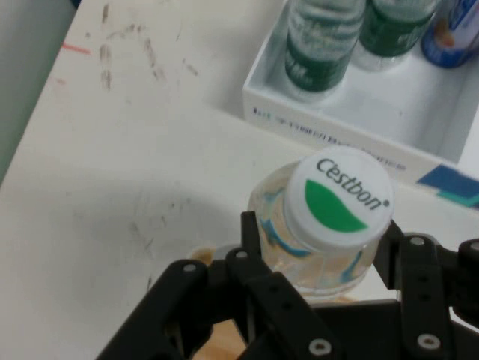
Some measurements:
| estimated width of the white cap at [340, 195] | 0.035 m |
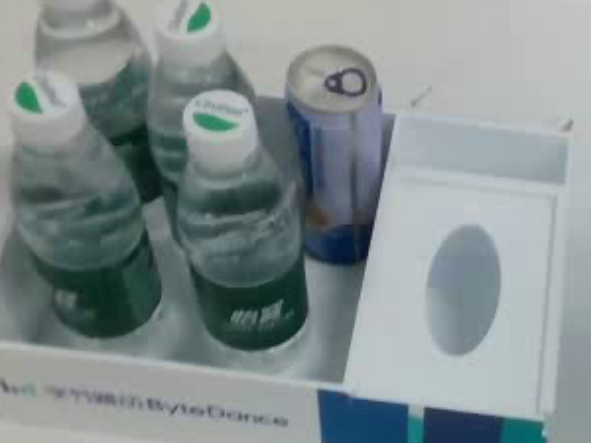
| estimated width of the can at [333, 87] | 0.045 m |
